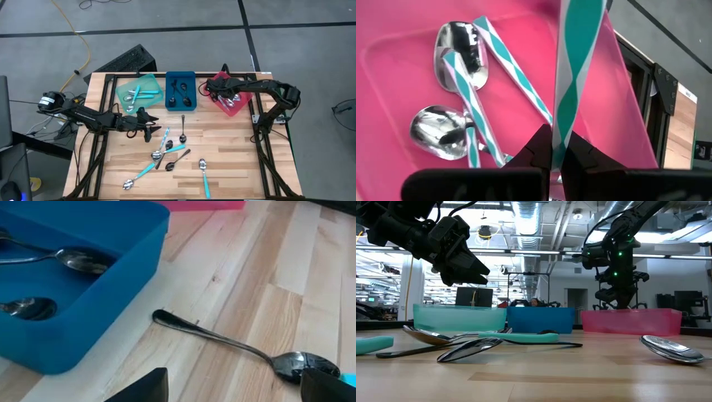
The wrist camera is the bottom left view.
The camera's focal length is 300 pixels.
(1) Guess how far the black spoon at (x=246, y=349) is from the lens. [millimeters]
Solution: 269mm.
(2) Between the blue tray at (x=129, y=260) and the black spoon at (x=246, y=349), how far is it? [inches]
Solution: 5.0in.
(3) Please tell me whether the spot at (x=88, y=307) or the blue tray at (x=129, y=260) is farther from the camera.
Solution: The blue tray at (x=129, y=260).
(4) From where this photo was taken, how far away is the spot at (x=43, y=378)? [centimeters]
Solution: 22.9cm.
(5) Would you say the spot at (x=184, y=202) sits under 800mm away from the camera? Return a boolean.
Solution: True
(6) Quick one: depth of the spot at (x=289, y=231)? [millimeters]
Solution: 457mm.
